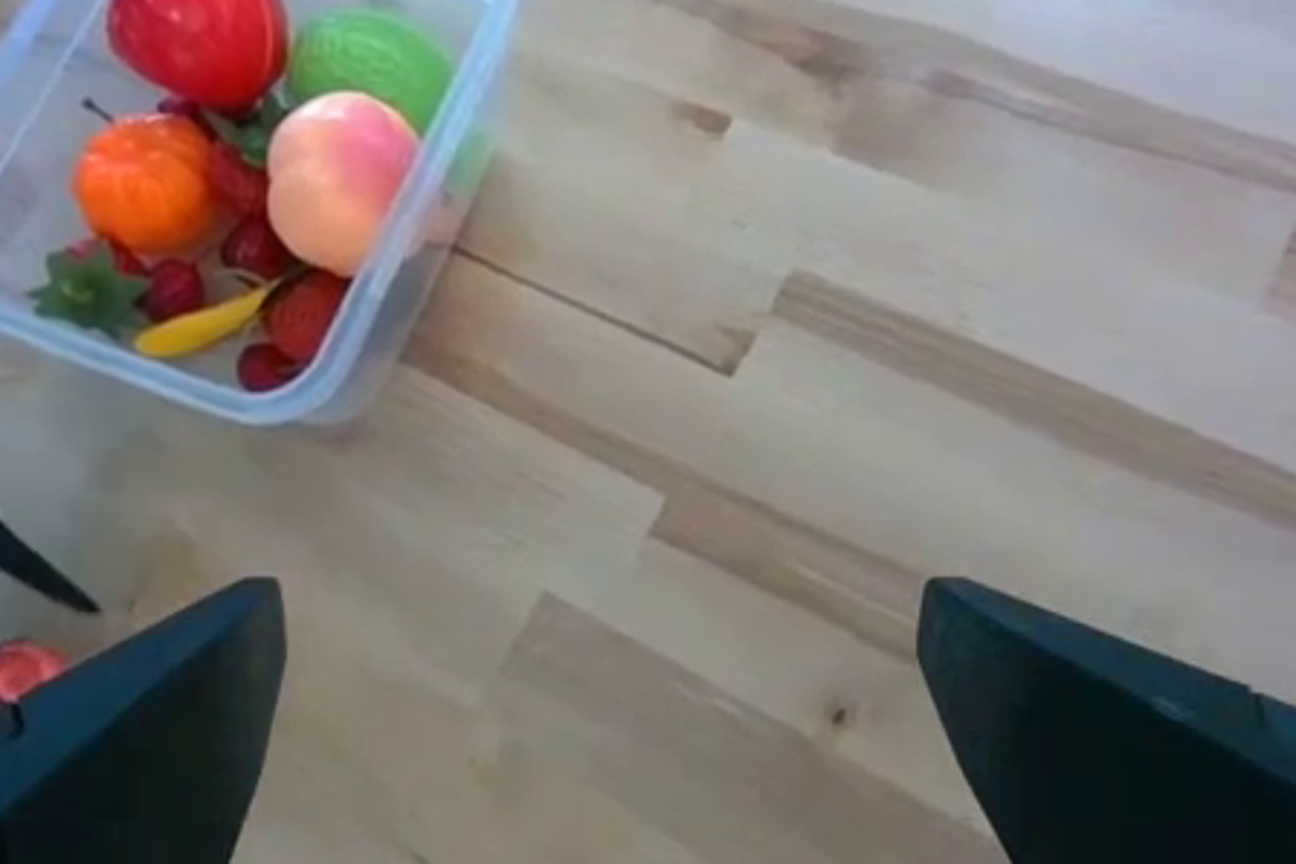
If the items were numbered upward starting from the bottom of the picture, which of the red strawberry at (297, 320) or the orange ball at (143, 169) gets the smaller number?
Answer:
The red strawberry
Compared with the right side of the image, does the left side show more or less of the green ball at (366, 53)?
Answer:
More
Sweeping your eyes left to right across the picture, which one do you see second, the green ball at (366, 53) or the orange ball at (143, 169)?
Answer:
The green ball
